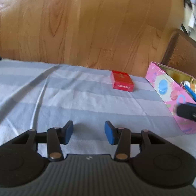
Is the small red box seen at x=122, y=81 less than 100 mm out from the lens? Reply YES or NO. NO.
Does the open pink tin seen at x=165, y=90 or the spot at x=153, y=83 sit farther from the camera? The spot at x=153, y=83.
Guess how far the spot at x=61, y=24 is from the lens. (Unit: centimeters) 28.5 cm.
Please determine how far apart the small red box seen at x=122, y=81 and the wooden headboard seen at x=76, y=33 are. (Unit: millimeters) 213 mm.
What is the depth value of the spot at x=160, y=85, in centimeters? 31.7 cm.
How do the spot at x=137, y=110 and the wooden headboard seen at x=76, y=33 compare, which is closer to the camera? The spot at x=137, y=110.
